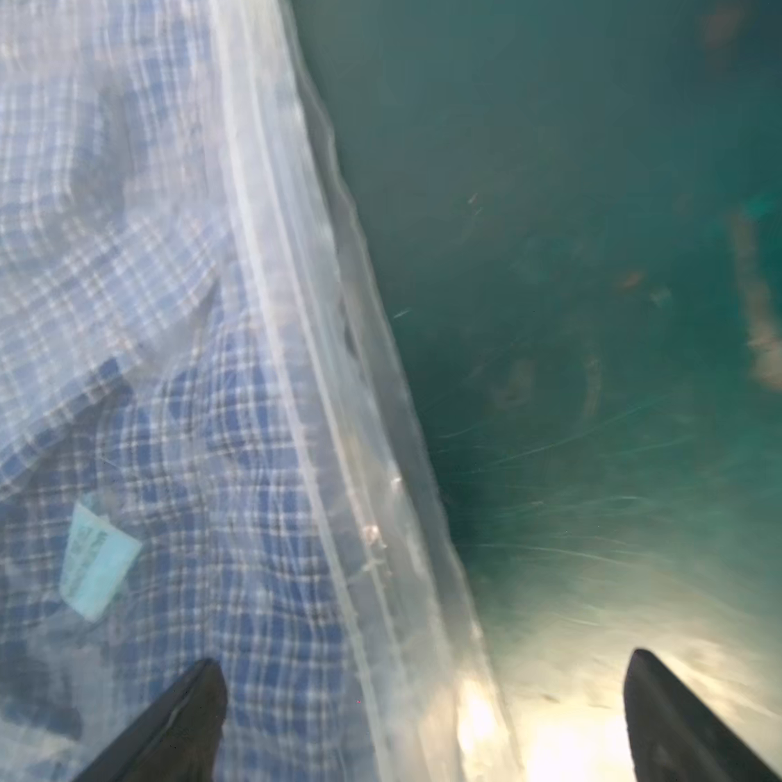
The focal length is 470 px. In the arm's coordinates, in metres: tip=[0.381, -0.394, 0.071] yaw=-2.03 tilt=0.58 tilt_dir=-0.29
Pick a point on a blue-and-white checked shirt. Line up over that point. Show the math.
Blue-and-white checked shirt: at (13, 273)
Spot straight below the gripper: (440, 563)
Gap right in the image ≈ -0.138 m
Gap up in the image ≈ 0.088 m
Image right, in the arm's axes = (cos(yaw), sin(yaw)) = (cos(-2.03), sin(-2.03)) = (-0.443, -0.896)
Image up, in the arm's axes = (-sin(yaw), cos(yaw)) = (0.896, -0.443)
Move = gap right · image right + gap up · image up = -0.138 · (-0.443, -0.896) + 0.088 · (0.896, -0.443) = (0.140, 0.085) m
Goal = tip + move = (0.381, -0.394) + (0.140, 0.085) = (0.521, -0.309) m
Length of the move = √(0.140² + 0.085²) = 0.164 m
Lined up before moving (within 0.02 m)? 0.164 ≥ 0.02, so no
